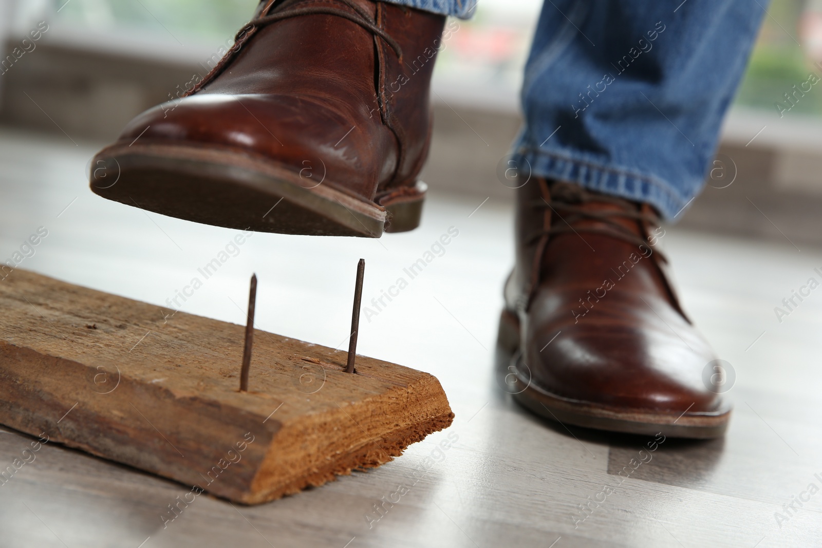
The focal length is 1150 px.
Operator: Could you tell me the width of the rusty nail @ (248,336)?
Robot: approximately 3 millimeters
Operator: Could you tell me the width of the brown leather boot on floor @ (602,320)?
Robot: approximately 100 millimeters
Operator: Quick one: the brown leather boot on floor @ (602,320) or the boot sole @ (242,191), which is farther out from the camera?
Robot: the brown leather boot on floor
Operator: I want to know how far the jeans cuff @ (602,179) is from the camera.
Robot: approximately 700 millimeters
